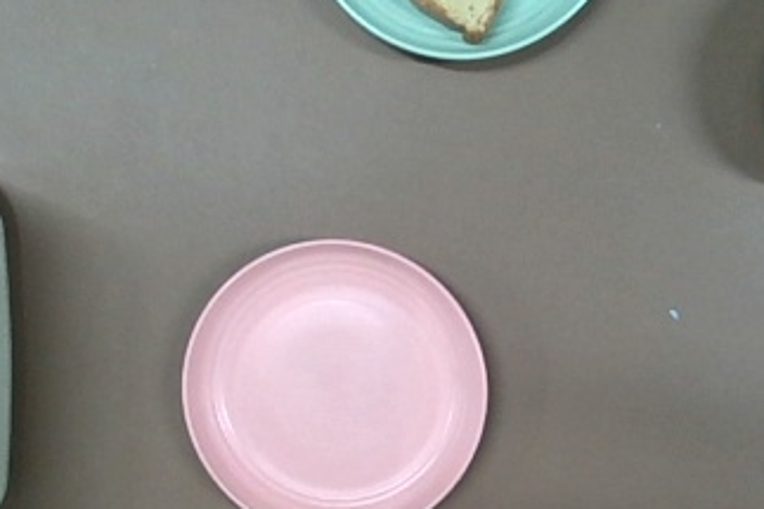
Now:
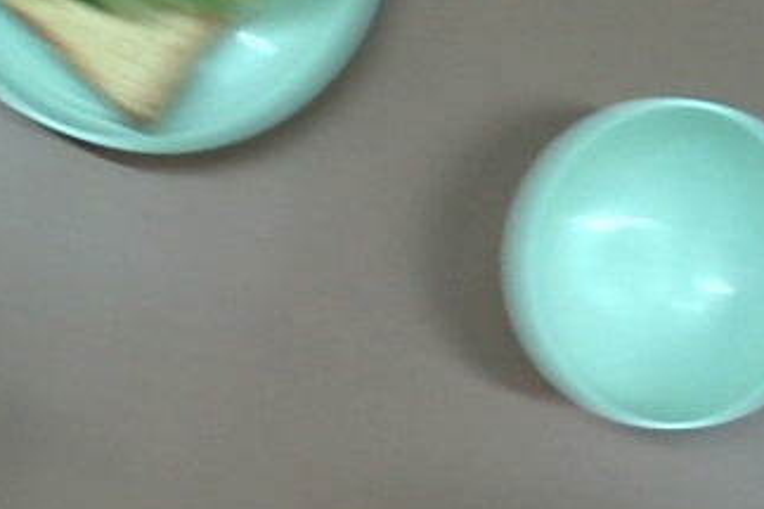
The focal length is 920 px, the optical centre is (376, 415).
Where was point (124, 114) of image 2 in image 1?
[463, 34]
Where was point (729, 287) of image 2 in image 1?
out of view
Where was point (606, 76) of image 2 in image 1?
out of view
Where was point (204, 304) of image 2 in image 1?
[535, 160]
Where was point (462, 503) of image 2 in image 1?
[739, 272]
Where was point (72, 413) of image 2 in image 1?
[453, 254]
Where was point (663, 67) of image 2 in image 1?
out of view
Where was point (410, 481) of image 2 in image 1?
[698, 263]
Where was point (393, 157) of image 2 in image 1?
[657, 25]
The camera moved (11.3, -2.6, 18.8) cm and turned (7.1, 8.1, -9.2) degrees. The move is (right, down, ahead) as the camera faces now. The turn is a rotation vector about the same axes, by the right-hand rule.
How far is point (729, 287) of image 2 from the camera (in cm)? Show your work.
In image 1: out of view, so can't triangulate
Depth by eye ≈ 41.3 cm
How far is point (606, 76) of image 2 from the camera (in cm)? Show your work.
In image 1: out of view, so can't triangulate
Depth by eye ≈ 41.9 cm
